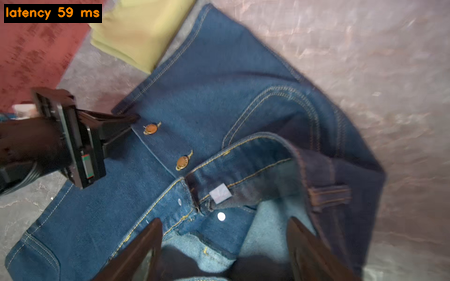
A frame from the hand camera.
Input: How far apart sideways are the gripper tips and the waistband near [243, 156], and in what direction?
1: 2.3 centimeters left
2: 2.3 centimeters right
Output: 2
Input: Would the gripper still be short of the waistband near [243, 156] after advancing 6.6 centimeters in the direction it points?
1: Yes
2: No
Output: 1
